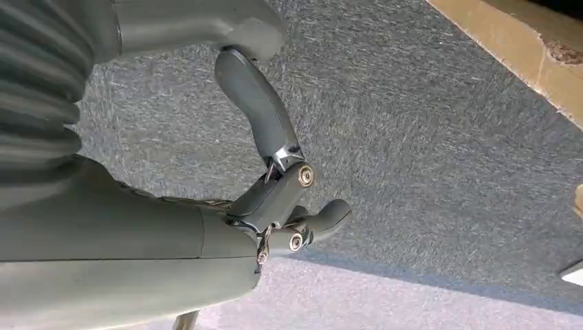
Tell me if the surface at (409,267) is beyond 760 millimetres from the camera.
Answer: Yes.
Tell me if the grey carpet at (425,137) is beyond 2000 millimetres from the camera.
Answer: No.
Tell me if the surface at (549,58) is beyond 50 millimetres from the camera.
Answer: Yes.
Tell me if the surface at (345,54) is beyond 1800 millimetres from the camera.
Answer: No.
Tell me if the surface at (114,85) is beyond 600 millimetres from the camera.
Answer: Yes.
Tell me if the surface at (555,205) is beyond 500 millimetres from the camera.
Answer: Yes.
